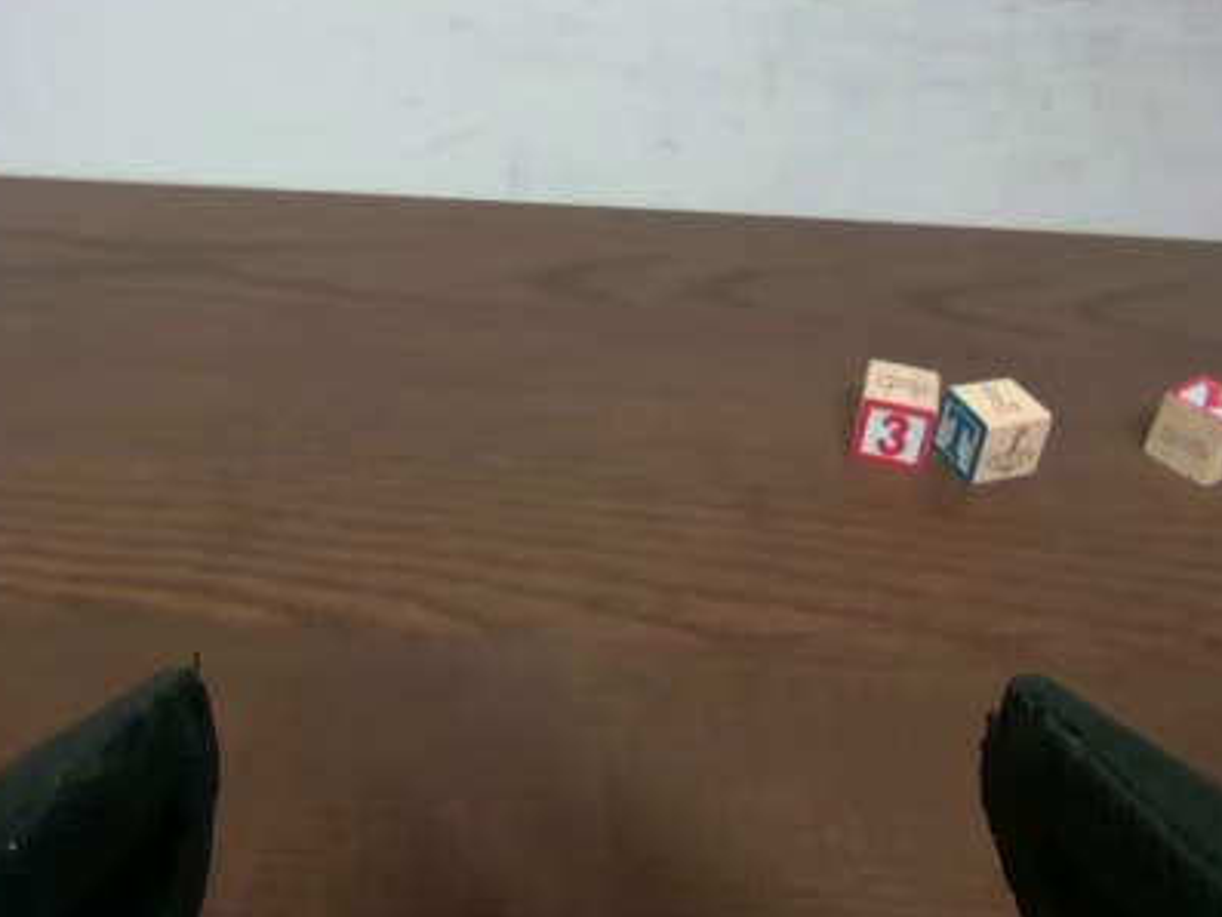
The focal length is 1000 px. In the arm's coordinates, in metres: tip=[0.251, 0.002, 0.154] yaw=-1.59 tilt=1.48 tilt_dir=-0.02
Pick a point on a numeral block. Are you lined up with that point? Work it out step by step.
Numeral block: at (1208, 420)
Going straight down, the gripper lands: below the image
Offset right in the image ≈ 0.249 m
Offset up in the image ≈ 0.266 m
Image right, in the arm's axes = (cos(yaw), sin(yaw)) = (cos(-1.59), sin(-1.59)) = (-0.019, -1.000)
Image up, in the arm's axes = (-sin(yaw), cos(yaw)) = (1.000, -0.019)
Move = offset right * image right + offset up * image up = 0.249 * (-0.019, -1.000) + 0.266 * (1.000, -0.019) = (0.261, -0.254) m
Target = tip + move = (0.251, 0.002) + (0.261, -0.254) = (0.512, -0.252) m
Length of the move = sqrt(0.261^2 + (-0.254)^2) = 0.364 m
Lined up (within 0.02 m)? 0.364 >= 0.02, so no
